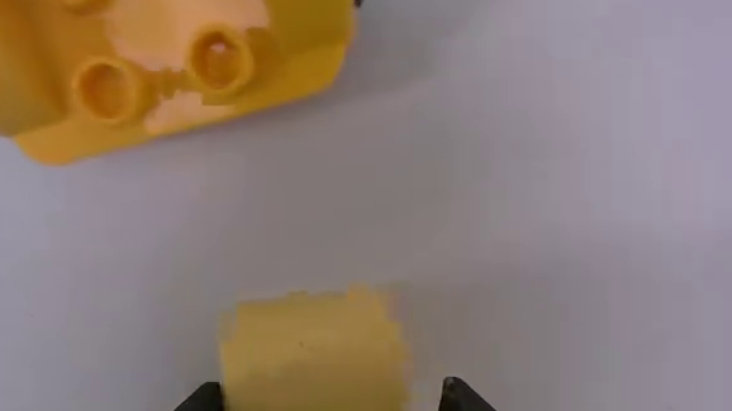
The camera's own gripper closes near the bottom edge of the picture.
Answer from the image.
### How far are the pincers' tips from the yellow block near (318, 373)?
1.6 cm

